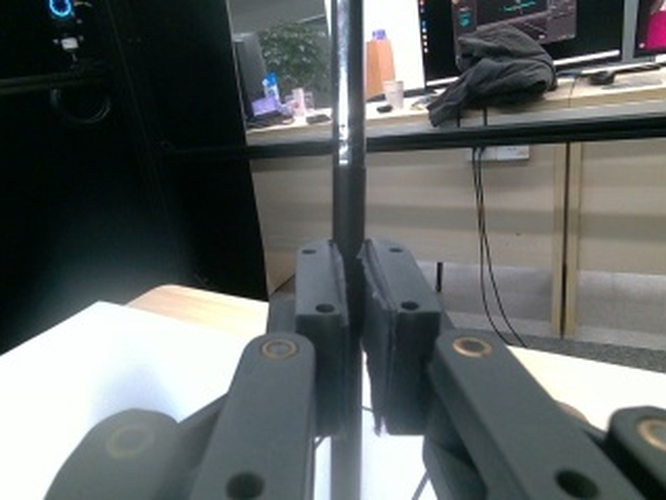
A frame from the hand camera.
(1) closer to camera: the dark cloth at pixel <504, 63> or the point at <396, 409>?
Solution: point at <396, 409>
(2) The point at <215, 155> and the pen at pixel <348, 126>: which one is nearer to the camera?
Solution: pen at pixel <348, 126>
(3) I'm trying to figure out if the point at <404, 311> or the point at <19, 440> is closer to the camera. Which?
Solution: point at <404, 311>
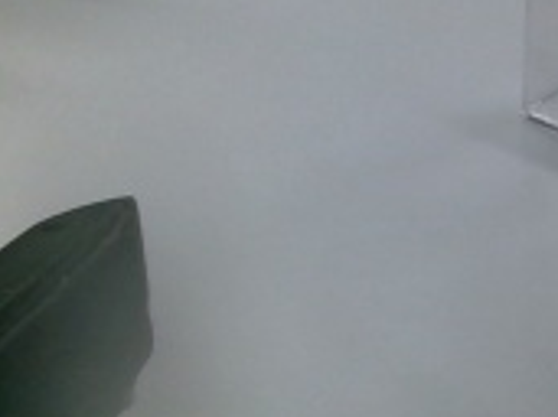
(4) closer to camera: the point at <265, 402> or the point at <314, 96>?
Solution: point at <265, 402>
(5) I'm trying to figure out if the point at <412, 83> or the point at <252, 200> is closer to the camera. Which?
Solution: point at <252, 200>
